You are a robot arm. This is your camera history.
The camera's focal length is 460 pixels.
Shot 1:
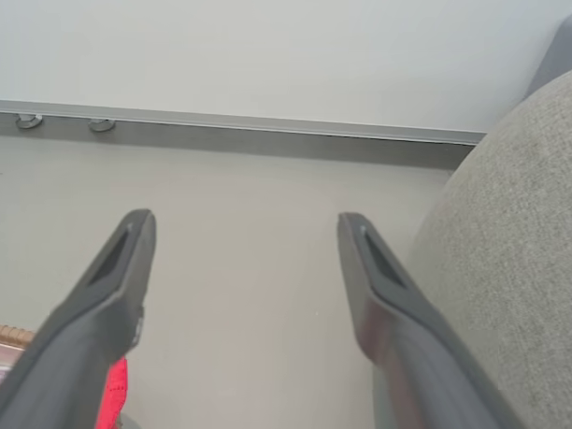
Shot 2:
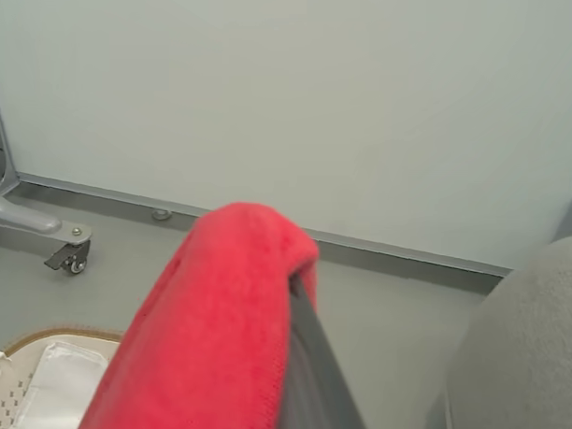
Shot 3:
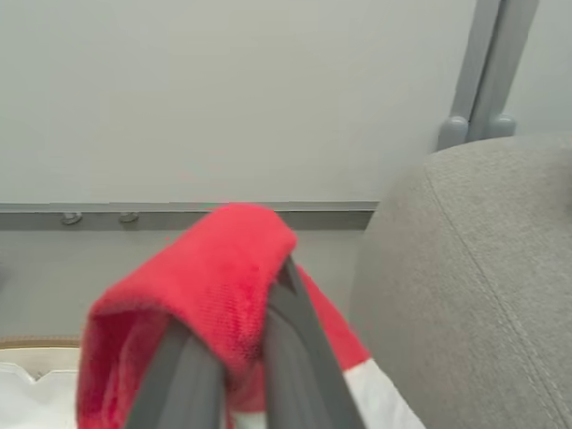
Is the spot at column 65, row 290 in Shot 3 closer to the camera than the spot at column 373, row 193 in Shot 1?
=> No
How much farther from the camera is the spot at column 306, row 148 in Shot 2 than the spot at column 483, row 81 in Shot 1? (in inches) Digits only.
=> 7.1
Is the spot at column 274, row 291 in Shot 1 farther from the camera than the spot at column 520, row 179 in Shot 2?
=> No
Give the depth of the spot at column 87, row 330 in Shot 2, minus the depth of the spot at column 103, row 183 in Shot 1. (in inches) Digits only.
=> -3.3
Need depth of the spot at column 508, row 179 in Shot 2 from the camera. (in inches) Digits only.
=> 26.5
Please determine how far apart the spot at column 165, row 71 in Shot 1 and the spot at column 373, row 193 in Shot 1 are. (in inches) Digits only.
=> 11.6
